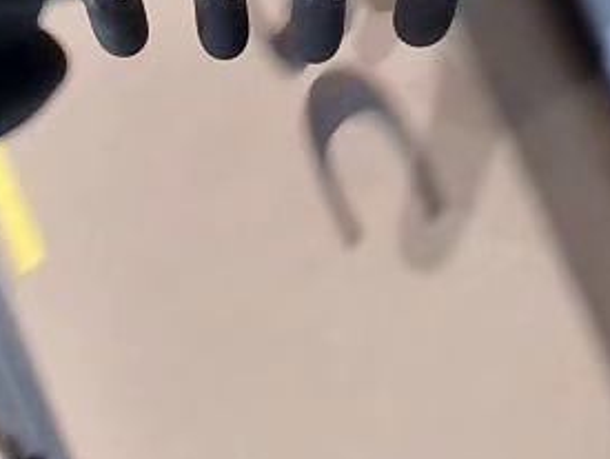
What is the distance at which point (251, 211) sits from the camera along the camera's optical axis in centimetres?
23.5

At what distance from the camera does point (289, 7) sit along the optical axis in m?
0.195

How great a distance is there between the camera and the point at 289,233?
229mm

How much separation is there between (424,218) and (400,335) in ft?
0.132

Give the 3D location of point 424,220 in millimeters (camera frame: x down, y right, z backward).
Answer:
(-3, 33, -198)

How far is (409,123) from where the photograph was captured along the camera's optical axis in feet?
0.621

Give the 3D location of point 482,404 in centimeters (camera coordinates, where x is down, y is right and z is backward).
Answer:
(4.8, 4.9, -20.9)

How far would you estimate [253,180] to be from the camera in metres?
0.229

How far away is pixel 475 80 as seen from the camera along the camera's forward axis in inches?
6.86

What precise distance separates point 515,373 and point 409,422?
42 millimetres

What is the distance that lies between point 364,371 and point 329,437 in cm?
3.5

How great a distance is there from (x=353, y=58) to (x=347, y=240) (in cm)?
5.6

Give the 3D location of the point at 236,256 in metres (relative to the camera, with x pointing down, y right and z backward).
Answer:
(0.009, -0.024, -0.247)

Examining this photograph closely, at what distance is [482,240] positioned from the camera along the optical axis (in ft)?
0.630

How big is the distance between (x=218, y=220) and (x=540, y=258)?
0.357 feet

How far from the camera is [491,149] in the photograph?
181mm

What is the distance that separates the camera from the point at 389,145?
0.641ft

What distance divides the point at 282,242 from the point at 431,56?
0.083 metres
